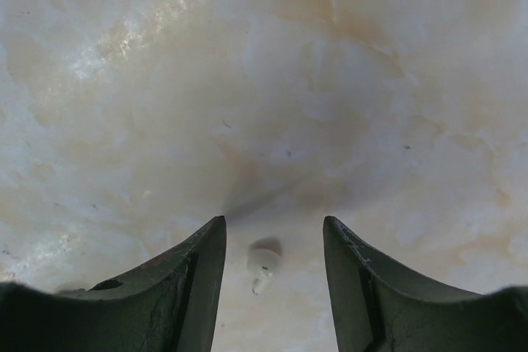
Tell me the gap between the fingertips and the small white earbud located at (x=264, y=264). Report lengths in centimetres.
3.3
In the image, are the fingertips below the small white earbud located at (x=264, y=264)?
no
